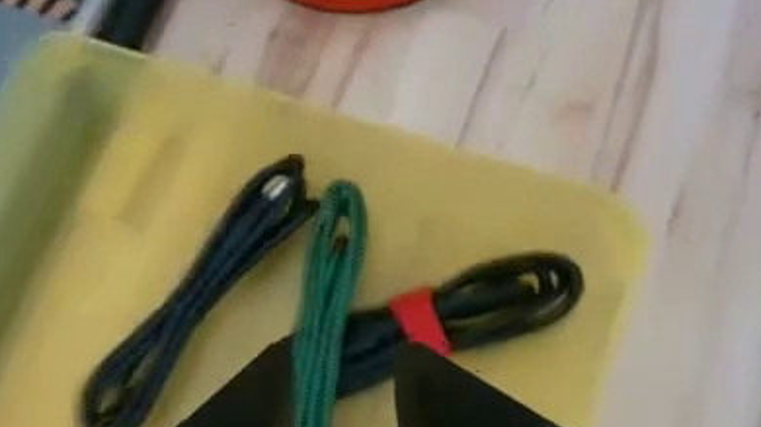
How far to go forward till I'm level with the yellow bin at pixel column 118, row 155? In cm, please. 21.1
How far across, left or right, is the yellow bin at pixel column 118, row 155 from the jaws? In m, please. 0.096 to the left
